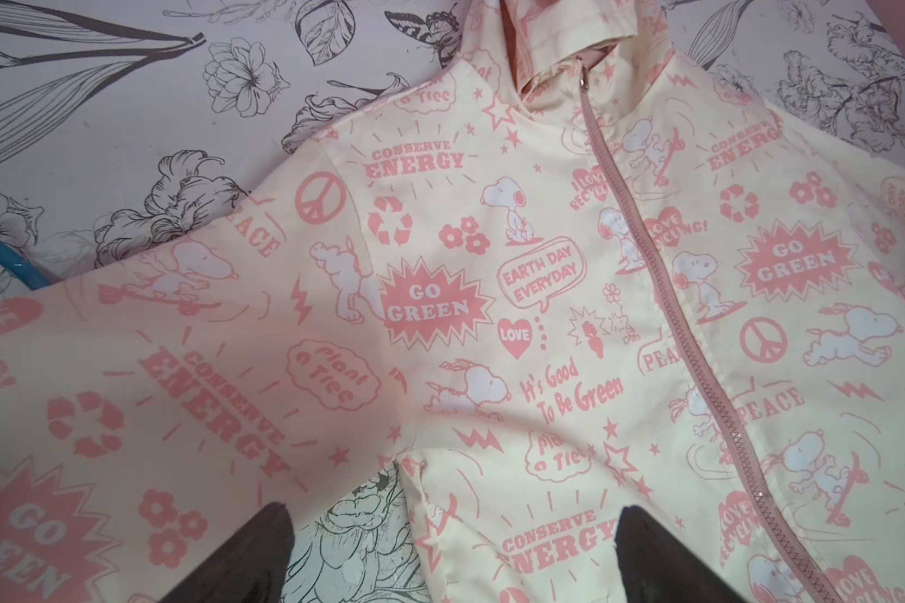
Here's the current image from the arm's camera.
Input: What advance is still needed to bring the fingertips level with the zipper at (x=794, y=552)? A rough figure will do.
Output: 9 cm
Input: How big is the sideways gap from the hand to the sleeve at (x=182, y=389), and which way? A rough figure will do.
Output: left by 12 cm
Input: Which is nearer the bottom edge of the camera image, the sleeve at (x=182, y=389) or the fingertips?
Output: the fingertips
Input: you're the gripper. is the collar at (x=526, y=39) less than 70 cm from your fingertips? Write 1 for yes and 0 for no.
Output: 1
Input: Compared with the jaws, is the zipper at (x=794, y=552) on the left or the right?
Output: right
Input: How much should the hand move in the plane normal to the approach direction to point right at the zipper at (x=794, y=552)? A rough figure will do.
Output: right by 22 cm; down by 15 cm
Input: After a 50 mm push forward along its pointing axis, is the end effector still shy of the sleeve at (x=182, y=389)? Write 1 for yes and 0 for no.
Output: 1
